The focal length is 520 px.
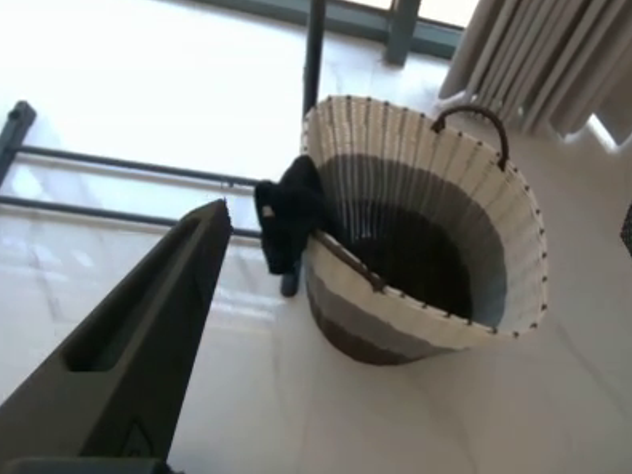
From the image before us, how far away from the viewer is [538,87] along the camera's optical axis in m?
1.440

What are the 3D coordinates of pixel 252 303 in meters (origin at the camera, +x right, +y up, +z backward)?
(-0.141, -0.152, -1.219)

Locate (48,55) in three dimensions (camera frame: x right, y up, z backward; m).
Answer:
(-0.623, 0.429, -1.294)

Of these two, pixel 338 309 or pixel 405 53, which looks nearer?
pixel 338 309

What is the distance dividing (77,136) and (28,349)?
47.3 cm

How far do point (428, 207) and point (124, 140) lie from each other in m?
0.711

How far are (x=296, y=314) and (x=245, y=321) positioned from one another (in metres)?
0.118

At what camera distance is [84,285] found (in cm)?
115.0

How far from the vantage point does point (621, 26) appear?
1.222 m

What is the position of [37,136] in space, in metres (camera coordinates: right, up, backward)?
(-0.616, 0.224, -1.236)

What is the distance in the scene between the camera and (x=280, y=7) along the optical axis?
136.0 cm

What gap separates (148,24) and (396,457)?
1189mm

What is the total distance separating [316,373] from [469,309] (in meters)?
0.379

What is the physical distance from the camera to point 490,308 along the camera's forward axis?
101.1cm

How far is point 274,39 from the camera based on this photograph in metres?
1.349

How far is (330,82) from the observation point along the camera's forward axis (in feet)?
4.743

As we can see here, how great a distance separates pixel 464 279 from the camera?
1.155 meters

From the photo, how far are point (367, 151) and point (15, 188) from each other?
0.764m

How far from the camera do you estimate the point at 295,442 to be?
114.3 centimetres
